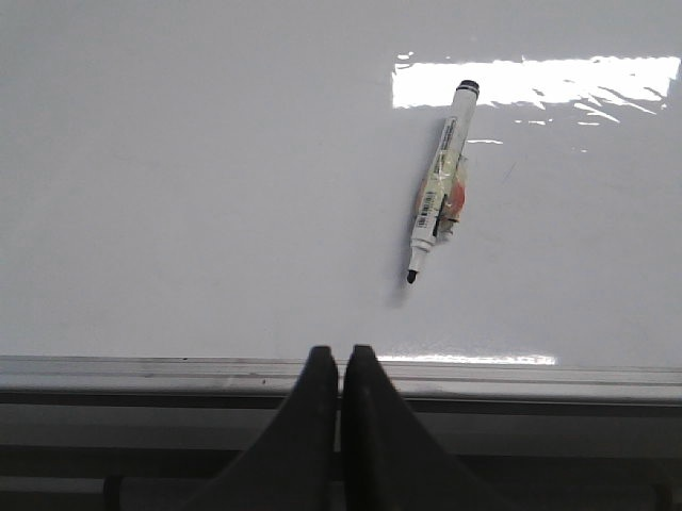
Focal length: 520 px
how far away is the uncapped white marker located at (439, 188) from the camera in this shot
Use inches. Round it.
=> Roughly 13 in.
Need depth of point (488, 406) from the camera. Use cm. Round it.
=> Roughly 31 cm.
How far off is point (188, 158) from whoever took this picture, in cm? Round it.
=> Roughly 35 cm.
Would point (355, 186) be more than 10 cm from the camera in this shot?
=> Yes.
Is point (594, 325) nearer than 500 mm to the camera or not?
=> Yes.
